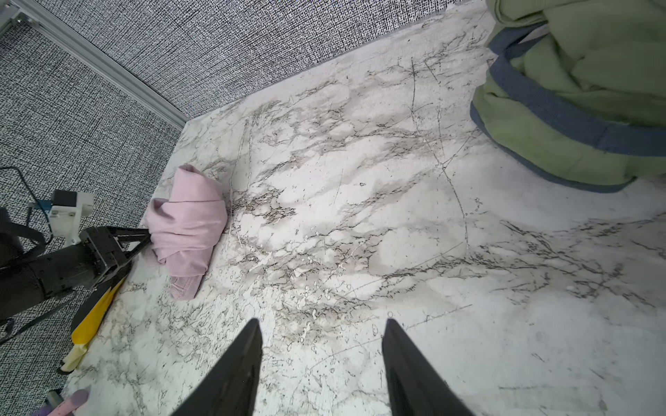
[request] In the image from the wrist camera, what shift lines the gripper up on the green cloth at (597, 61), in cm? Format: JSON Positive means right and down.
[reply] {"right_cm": 18.7, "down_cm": -9.5}
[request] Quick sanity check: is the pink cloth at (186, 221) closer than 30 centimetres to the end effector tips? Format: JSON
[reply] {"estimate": false}
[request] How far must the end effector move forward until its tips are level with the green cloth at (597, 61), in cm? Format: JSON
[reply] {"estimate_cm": 11.5}
